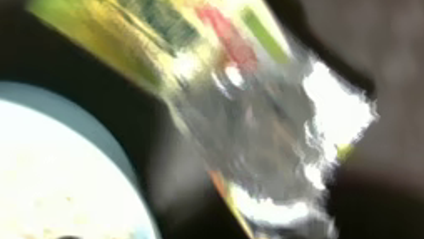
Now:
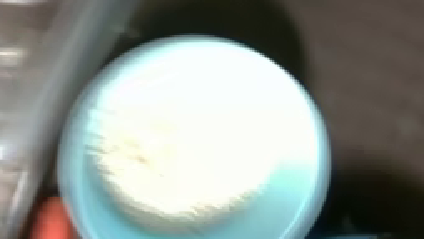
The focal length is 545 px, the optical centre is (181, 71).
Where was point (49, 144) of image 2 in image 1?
out of view
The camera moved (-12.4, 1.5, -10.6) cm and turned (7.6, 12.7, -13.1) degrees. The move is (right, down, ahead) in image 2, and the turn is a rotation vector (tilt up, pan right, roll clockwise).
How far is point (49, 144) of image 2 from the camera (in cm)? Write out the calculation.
Same point in image 1: out of view, so can't triangulate
Depth by eye ≈ 28.3 cm
